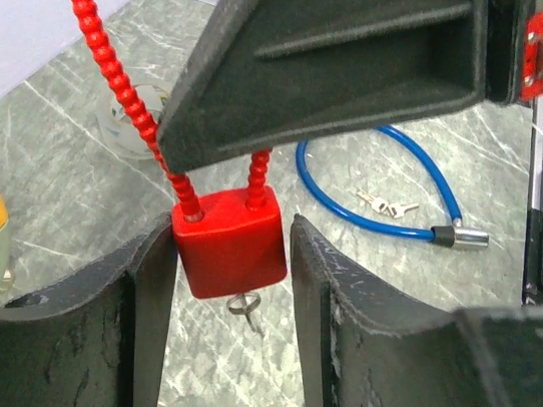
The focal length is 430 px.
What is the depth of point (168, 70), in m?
0.671
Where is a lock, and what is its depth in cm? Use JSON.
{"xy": [231, 243], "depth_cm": 13.4}
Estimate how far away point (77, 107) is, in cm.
60.6
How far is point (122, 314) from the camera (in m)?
0.073
